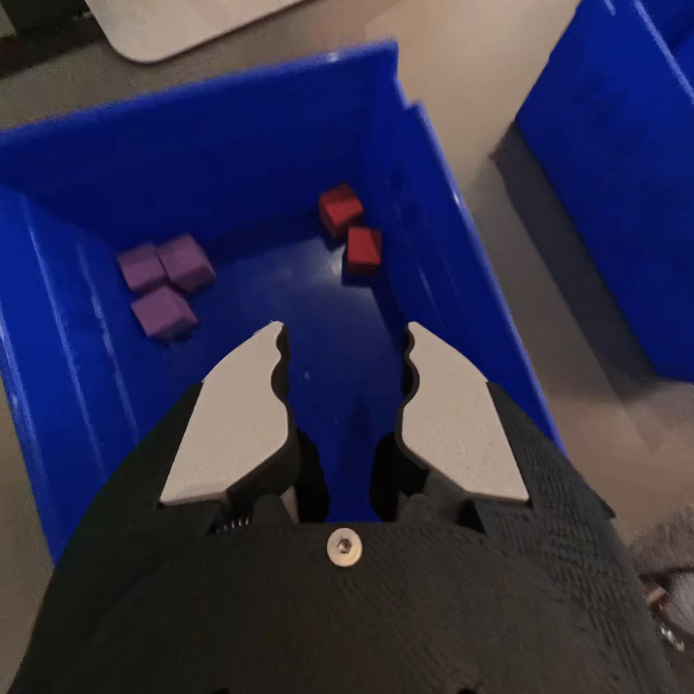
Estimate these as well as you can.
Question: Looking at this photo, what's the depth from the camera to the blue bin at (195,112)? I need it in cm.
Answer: 14.5 centimetres.

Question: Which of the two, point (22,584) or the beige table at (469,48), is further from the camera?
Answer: The beige table at (469,48).

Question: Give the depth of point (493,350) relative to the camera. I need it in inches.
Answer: 6.0 inches.

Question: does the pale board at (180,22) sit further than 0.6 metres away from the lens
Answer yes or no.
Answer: No.

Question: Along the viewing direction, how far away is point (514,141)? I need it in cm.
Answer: 26.2 centimetres.

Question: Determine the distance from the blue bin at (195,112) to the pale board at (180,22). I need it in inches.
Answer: 7.7 inches.

